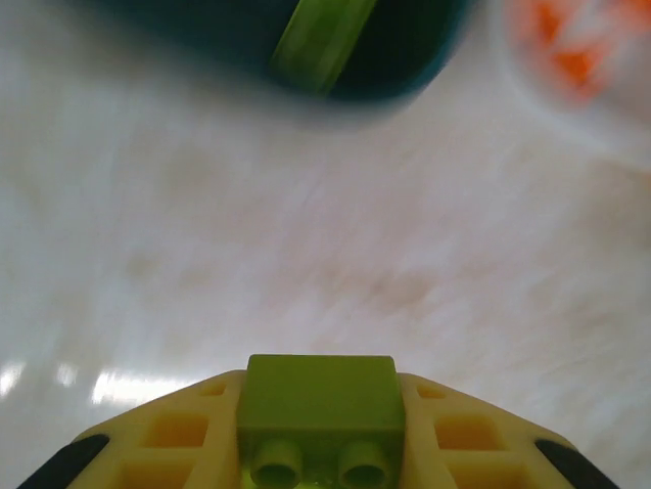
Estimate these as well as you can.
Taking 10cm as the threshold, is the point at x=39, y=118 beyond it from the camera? Yes.
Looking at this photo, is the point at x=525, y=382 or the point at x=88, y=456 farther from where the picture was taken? Of the point at x=525, y=382 and the point at x=88, y=456, the one farther from the camera is the point at x=525, y=382.
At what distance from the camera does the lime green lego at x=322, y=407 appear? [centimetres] The distance from the camera to the lime green lego at x=322, y=407 is 7.3cm.
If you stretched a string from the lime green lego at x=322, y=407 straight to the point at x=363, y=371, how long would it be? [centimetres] The direct distance between the lime green lego at x=322, y=407 and the point at x=363, y=371 works out to 1.2cm.
